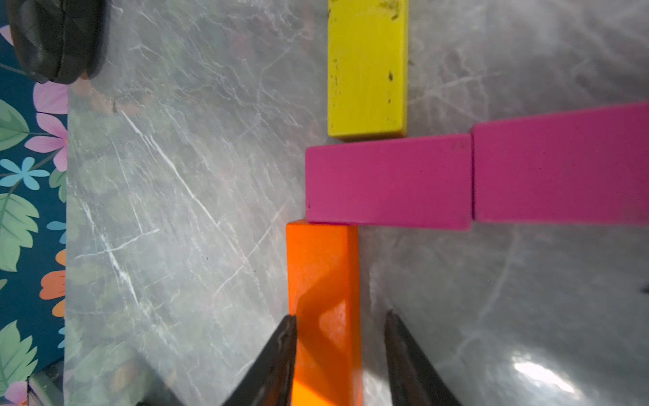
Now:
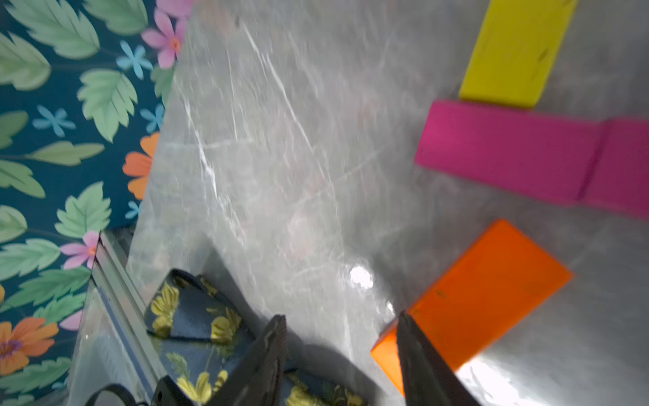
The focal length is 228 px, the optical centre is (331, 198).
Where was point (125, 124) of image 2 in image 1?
[29, 245]
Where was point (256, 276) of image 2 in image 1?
[198, 387]
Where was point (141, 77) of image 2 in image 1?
[37, 188]
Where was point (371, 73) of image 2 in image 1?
[251, 129]
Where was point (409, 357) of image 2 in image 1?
on the gripper
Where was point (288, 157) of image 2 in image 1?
[197, 240]
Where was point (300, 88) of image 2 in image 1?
[189, 161]
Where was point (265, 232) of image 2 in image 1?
[196, 331]
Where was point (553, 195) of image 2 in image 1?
[449, 223]
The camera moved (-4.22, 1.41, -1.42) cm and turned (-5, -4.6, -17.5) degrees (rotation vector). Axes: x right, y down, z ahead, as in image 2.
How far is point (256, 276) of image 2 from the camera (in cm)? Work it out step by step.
Same point in image 1: (198, 387)
Lens distortion: small, but non-square pixels can throw off triangulation
Estimated depth ≈ 17.4 cm
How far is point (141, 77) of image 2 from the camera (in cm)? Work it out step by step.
Same point in image 1: (37, 188)
Lens distortion: small, but non-square pixels can throw off triangulation
Estimated depth ≈ 27.4 cm
